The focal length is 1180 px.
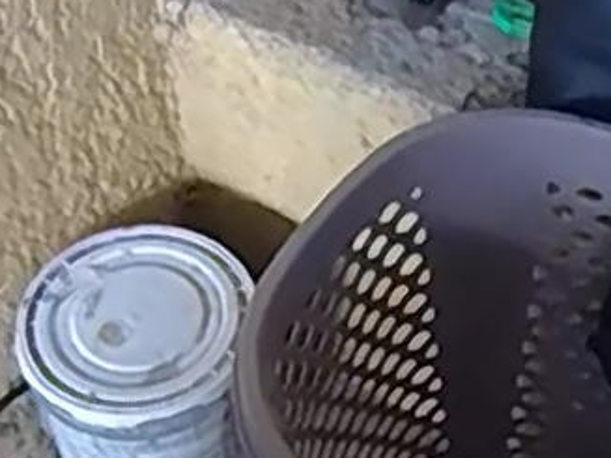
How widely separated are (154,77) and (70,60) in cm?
9.5

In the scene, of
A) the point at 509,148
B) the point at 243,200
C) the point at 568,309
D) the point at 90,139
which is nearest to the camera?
the point at 509,148

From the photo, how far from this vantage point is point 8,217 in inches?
34.18

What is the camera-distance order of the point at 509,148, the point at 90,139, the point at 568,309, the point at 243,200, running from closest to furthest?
the point at 509,148
the point at 568,309
the point at 90,139
the point at 243,200

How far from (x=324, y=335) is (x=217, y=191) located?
1.087 feet

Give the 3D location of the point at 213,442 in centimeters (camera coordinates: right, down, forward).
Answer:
(-6.7, 15.7, 87.1)

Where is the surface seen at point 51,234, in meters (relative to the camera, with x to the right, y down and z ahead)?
(-0.194, 0.004, 0.913)

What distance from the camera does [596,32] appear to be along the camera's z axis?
2.257 feet

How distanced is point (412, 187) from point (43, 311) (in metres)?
0.319

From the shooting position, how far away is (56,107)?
856 millimetres

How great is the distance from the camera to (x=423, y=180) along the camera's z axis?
2.299ft

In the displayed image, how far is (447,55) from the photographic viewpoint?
83.2 centimetres

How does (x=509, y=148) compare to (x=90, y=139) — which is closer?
(x=509, y=148)

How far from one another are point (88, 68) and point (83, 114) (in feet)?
0.121

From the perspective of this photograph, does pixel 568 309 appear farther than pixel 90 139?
No

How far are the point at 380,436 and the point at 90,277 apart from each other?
25.2 cm

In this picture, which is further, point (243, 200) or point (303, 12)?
point (243, 200)

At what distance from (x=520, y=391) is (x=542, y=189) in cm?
20.1

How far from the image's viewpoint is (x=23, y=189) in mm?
869

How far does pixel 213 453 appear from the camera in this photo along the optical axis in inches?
34.82

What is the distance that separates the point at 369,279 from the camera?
0.712 meters

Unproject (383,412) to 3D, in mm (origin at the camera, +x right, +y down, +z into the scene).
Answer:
(53, 124, 794)

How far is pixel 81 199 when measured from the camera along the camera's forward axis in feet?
3.032
